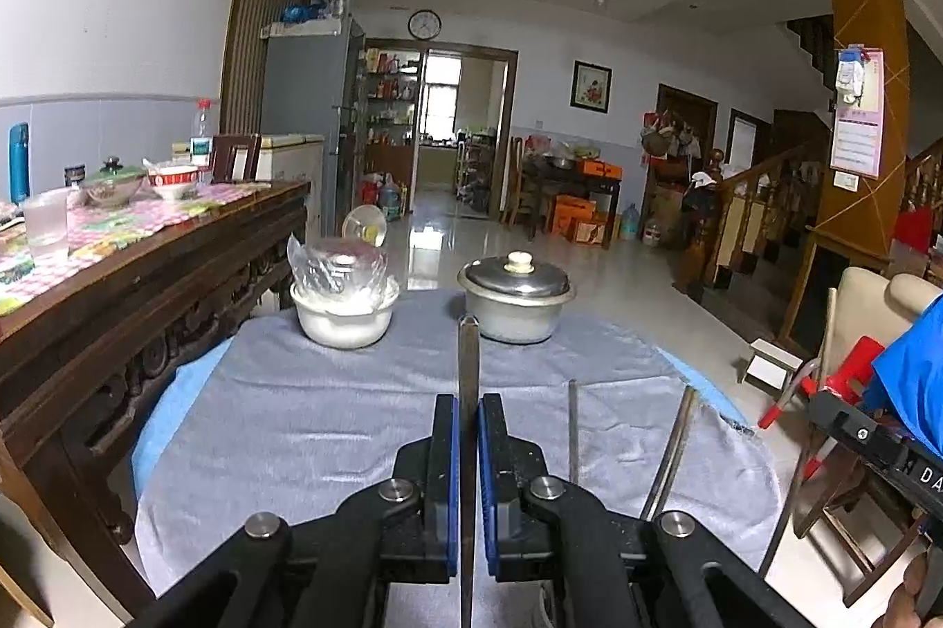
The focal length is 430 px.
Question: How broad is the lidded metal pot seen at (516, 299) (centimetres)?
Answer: Looks like 19.6 centimetres.

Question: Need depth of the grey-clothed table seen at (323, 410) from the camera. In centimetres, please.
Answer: Close to 51.0 centimetres.

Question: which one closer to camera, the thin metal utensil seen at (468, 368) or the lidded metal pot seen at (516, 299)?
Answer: Looks like the thin metal utensil.

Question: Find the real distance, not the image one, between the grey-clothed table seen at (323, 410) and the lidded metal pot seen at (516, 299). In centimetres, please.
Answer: It comes to 35.6 centimetres.

